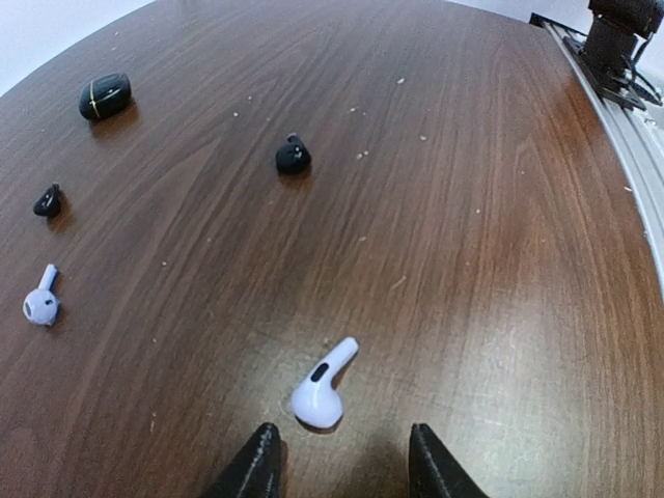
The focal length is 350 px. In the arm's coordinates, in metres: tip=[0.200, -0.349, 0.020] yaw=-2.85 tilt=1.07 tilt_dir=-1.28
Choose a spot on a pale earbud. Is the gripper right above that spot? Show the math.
Pale earbud: at (314, 399)
Going straight down, the gripper lands at: (344, 444)
Gap right in the image ≈ -0.010 m
Gap up in the image ≈ 0.013 m
Image right, in the arm's axes = (cos(yaw), sin(yaw)) = (cos(-2.85), sin(-2.85)) = (-0.958, -0.287)
Image up, in the arm's axes = (-sin(yaw), cos(yaw)) = (0.287, -0.958)
Move = gap right × image right + gap up × image up = -0.010 × (-0.958, -0.287) + 0.013 × (0.287, -0.958) = (0.013, -0.010) m
Goal = tip + move = (0.200, -0.349) + (0.013, -0.010) = (0.213, -0.359) m
Length of the move = √(0.013² + (-0.010)²) = 0.016 m
Lined up (within 0.02 m)? 0.016 < 0.02, so yes
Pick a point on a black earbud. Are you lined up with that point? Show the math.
Black earbud: at (294, 158)
Going straight down, the gripper lands at: (344, 444)
Gap right in the image ≈ -0.026 m
Gap up in the image ≈ 0.126 m
Image right, in the arm's axes = (cos(yaw), sin(yaw)) = (cos(-2.85), sin(-2.85)) = (-0.958, -0.287)
Image up, in the arm's axes = (-sin(yaw), cos(yaw)) = (0.287, -0.958)
Move = gap right × image right + gap up × image up = -0.026 × (-0.958, -0.287) + 0.126 × (0.287, -0.958) = (0.061, -0.113) m
Goal = tip + move = (0.200, -0.349) + (0.061, -0.113) = (0.261, -0.462) m
Length of the move = √(0.061² + (-0.113)²) = 0.128 m
Lined up (within 0.02 m)? 0.128 ≥ 0.02, so no
